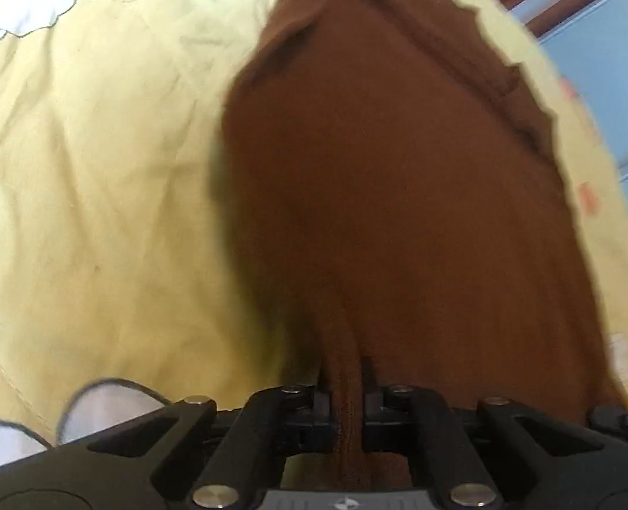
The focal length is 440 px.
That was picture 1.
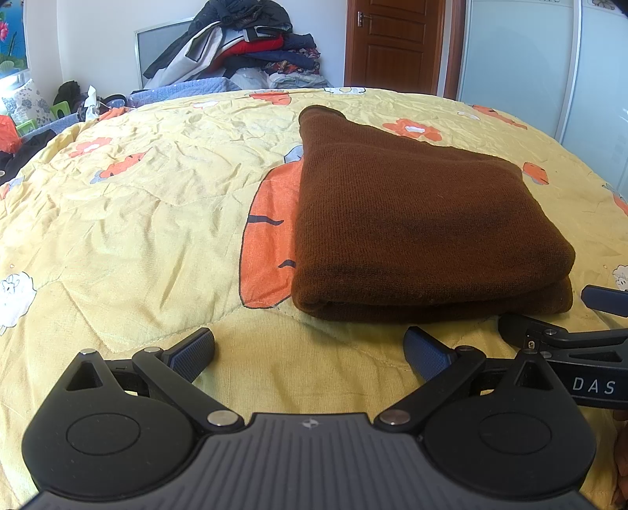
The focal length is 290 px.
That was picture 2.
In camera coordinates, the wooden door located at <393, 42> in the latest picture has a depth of 76 inches.
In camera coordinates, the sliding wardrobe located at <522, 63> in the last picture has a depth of 29 inches.
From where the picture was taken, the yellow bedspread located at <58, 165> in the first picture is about 5 inches away.
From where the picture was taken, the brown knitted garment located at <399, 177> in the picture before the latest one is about 9 inches away.
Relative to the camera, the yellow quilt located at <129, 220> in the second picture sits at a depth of 9 inches.
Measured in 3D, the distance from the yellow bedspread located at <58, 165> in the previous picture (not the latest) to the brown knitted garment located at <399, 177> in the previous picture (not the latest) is 6 inches.
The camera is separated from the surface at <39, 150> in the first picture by 4 inches.
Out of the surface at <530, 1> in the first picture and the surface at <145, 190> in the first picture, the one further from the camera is the surface at <530, 1> in the first picture.
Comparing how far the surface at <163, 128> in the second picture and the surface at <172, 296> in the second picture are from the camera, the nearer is the surface at <172, 296> in the second picture.
